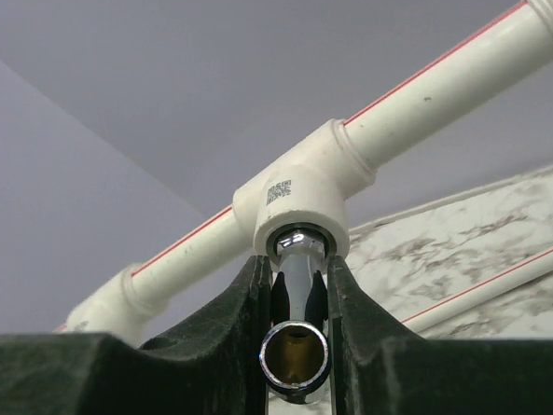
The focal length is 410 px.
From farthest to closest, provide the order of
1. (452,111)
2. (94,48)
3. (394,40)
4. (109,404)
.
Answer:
(94,48)
(394,40)
(452,111)
(109,404)

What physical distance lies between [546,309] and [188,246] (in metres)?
0.432

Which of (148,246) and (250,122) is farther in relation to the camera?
(148,246)

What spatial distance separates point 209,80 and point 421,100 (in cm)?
55.3

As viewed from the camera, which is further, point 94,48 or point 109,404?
point 94,48

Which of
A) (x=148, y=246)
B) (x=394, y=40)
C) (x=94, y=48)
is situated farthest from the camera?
(x=148, y=246)

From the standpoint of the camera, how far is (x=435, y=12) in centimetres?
46.8

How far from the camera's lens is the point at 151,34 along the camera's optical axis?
2.028 feet

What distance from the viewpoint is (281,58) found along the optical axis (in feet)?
1.904

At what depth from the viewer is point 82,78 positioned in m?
0.735

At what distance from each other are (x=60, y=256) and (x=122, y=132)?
0.256 meters

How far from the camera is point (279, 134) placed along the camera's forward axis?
0.694 meters

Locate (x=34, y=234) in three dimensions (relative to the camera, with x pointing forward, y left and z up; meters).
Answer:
(0.714, 0.402, -0.046)

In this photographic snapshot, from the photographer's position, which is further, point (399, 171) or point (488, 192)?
point (399, 171)

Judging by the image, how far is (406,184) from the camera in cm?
69.1

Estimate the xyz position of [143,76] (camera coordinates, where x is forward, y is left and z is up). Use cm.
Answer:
(68.6, 21.6, 21.5)

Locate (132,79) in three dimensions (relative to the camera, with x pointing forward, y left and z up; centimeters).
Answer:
(70.1, 23.7, 21.3)

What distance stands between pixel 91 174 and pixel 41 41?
23.9 cm

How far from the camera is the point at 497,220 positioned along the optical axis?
22.35 inches

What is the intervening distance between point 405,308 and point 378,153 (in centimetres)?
48.6

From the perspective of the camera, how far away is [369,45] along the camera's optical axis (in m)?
0.525

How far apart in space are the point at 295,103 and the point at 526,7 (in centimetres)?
51.3

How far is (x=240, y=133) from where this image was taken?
0.719 metres
